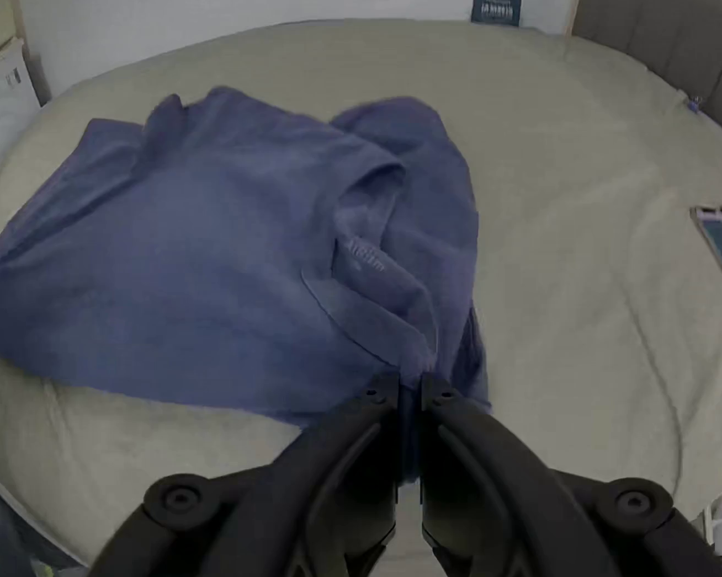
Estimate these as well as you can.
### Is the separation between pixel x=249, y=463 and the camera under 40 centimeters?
yes

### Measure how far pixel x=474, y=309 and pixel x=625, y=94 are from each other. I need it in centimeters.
52.8

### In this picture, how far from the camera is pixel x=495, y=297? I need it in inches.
7.3

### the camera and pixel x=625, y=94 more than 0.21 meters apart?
yes

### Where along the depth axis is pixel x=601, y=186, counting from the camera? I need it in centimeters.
22.7

